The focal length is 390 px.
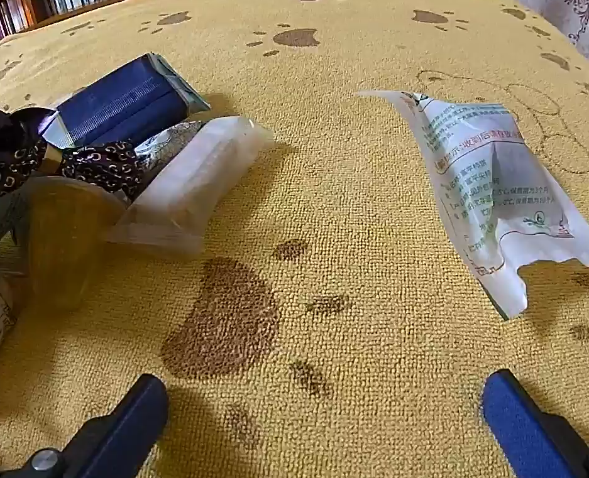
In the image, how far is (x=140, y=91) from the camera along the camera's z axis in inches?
7.24

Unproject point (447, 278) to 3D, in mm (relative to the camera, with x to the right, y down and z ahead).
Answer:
(55, 14, 130)

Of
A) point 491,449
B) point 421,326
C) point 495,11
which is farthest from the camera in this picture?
point 495,11

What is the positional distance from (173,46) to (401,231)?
0.265 m

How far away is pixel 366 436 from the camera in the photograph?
9.9 centimetres

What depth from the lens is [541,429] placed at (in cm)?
6.8

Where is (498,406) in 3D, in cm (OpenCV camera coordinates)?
(5.7, 4.6, 9.0)

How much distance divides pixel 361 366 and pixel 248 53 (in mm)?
240

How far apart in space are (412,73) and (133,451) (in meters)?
0.250

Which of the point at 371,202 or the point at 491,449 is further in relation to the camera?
the point at 371,202

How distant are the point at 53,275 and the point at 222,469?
92 mm

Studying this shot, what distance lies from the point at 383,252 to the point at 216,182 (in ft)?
0.233

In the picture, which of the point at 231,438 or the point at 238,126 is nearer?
the point at 231,438

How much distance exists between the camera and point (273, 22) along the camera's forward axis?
309 millimetres

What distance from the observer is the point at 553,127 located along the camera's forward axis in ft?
0.626

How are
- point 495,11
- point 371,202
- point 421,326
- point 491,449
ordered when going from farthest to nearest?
1. point 495,11
2. point 371,202
3. point 421,326
4. point 491,449

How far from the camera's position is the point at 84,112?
17.7cm

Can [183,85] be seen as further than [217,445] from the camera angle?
Yes

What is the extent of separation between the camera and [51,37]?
0.388 metres

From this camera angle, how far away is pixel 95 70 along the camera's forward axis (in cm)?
28.6

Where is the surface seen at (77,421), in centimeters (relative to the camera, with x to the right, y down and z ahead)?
(-7.5, 5.9, 10.5)

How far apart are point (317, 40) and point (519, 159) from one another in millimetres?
202

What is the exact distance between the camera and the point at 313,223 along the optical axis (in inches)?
5.94
